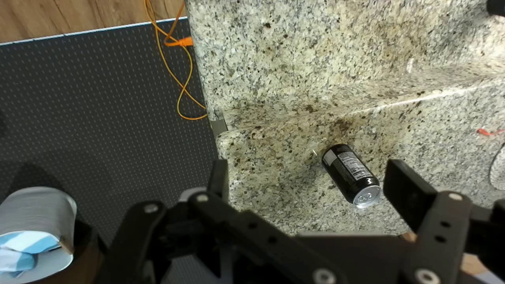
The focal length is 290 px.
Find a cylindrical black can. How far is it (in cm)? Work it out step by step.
Location: (356, 182)
Endpoints: (327, 150), (373, 202)
Size in the image = √((373 - 327)² + (202 - 150)²) = 69 px
Real size ≈ 12.6 cm
Depth = focal length × real size / size in the image = 290 × 12.6 / 69 = 53.0 cm
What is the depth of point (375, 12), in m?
0.558
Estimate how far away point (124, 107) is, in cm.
137.8
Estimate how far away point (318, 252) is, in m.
0.089
